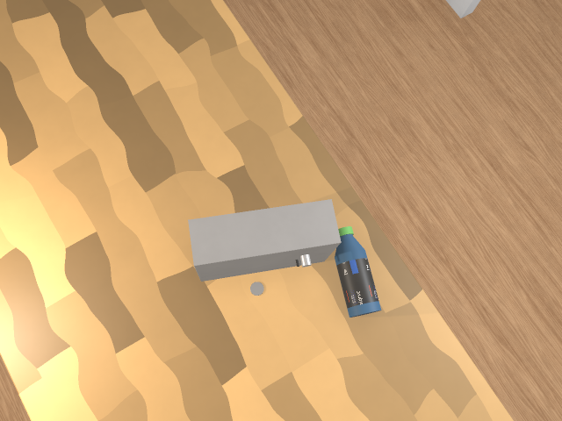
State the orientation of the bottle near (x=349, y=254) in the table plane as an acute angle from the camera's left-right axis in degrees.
78 degrees
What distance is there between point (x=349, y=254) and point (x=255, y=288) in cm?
17cm
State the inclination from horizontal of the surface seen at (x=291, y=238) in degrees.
0 degrees
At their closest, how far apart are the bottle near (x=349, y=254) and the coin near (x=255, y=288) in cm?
13cm
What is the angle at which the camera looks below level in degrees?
72 degrees
